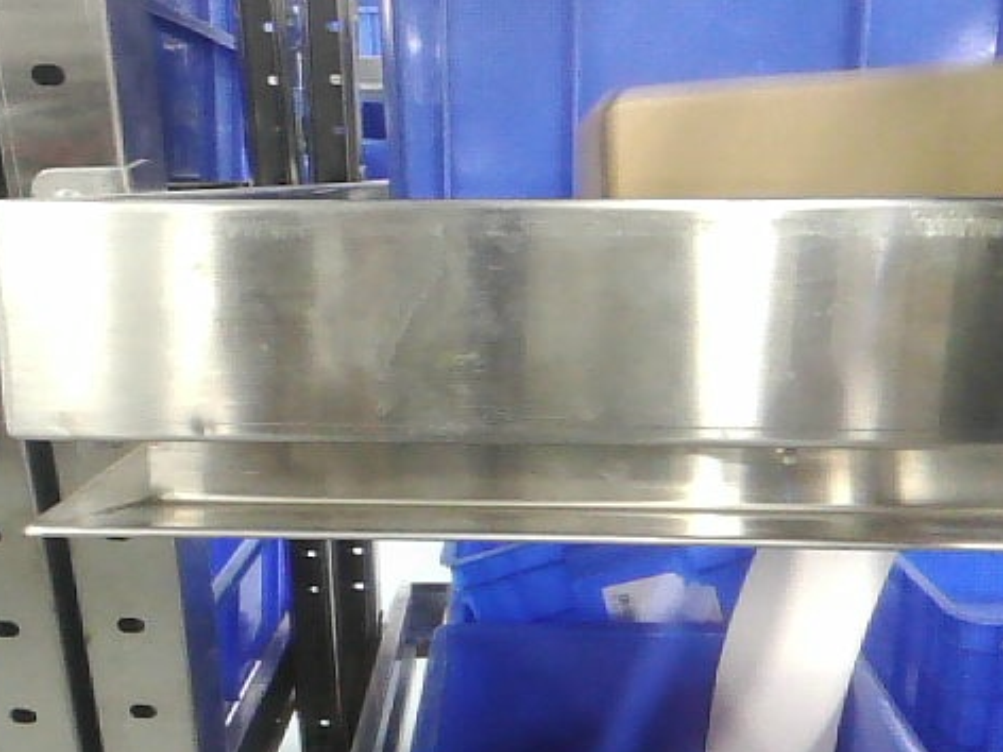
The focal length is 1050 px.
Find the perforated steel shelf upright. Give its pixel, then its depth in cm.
(79, 689), 51.0 cm
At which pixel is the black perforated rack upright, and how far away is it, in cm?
(300, 26), 101.4 cm
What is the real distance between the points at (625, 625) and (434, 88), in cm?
55.3
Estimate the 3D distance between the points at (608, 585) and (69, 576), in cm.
55.8
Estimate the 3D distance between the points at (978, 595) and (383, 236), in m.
1.30
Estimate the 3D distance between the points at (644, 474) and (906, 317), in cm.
9.0
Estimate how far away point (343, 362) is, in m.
0.30
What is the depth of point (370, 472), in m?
0.34
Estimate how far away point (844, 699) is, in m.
0.83
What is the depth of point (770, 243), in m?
0.28
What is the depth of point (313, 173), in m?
1.08
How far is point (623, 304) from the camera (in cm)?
29.2
